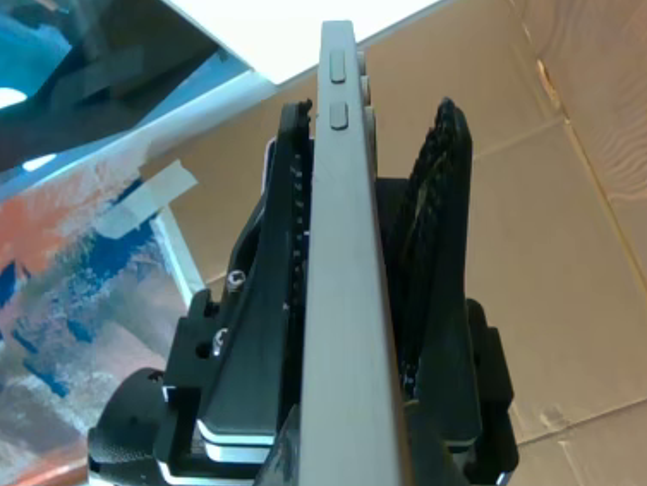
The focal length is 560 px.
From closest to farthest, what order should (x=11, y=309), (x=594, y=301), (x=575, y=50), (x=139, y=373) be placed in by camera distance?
(x=139, y=373)
(x=575, y=50)
(x=594, y=301)
(x=11, y=309)

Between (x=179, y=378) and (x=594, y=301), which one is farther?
(x=594, y=301)

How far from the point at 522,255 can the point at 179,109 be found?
1.757 ft

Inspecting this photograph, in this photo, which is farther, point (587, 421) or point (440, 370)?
point (587, 421)

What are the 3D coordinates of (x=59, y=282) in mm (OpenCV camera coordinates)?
(-422, 63, 900)

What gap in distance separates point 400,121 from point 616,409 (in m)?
0.47

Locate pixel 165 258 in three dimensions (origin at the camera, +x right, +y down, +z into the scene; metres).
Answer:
(-0.238, 0.023, 0.851)

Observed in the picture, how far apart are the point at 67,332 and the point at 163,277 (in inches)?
7.73

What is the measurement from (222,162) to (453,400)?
28.90 inches

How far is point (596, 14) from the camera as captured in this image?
0.48 meters

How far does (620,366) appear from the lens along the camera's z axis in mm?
708

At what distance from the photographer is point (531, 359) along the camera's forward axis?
2.403 ft

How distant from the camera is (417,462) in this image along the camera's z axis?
0.230ft

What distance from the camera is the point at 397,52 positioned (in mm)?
762

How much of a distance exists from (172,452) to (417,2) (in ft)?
2.35

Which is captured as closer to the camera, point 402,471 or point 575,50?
point 402,471

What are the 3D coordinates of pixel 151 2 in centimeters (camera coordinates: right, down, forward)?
(-18.6, -26.1, 60.7)

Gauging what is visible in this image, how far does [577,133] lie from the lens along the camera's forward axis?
0.71 m

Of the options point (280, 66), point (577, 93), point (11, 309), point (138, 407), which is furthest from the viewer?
point (11, 309)

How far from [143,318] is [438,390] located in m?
0.80

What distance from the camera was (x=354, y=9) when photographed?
0.71 metres

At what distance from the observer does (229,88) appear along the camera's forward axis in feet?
2.68

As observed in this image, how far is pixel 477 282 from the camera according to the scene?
0.74m
